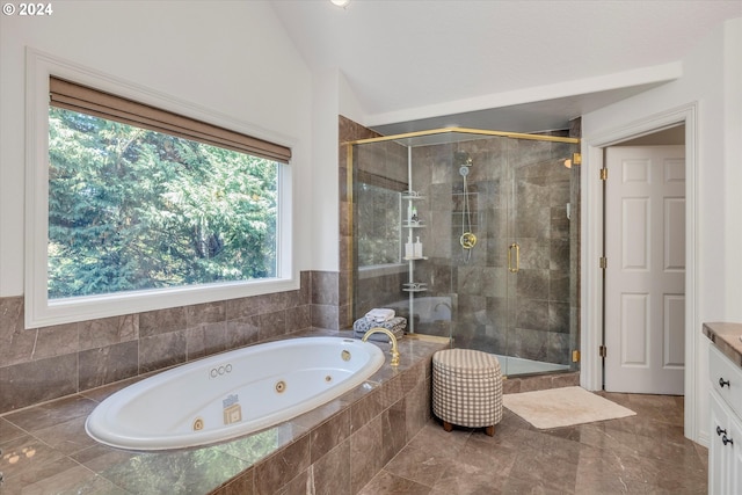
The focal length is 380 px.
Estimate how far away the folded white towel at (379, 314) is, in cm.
287.7
